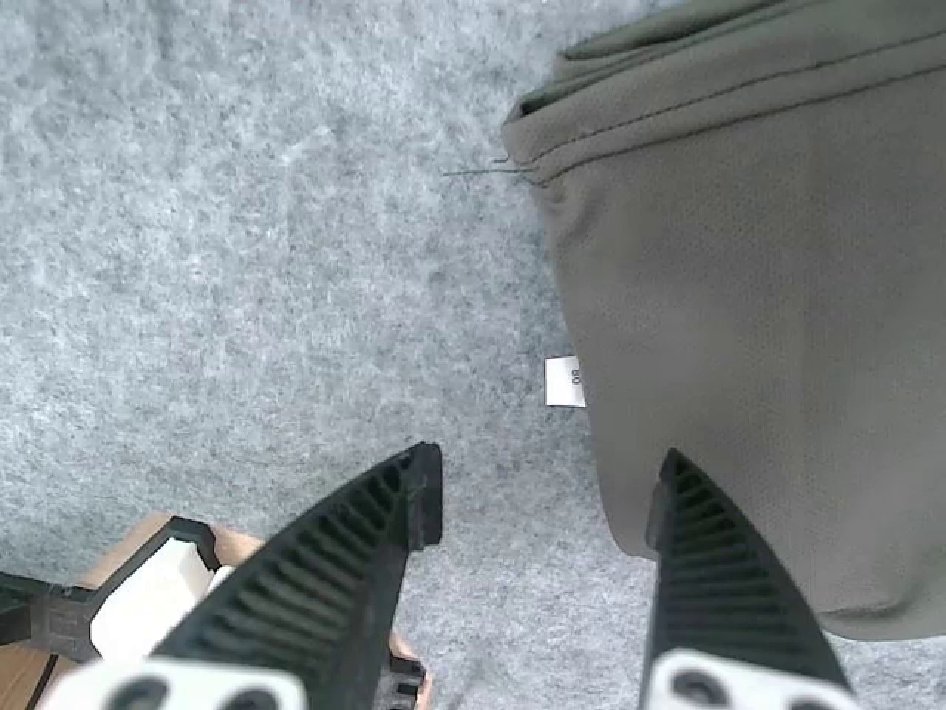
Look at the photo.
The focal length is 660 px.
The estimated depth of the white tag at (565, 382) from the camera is 0.195 m.
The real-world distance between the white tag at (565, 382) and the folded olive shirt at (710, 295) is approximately 0.048 m.
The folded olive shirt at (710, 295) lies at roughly 0.170 m from the camera.
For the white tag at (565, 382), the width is 0.011 m.
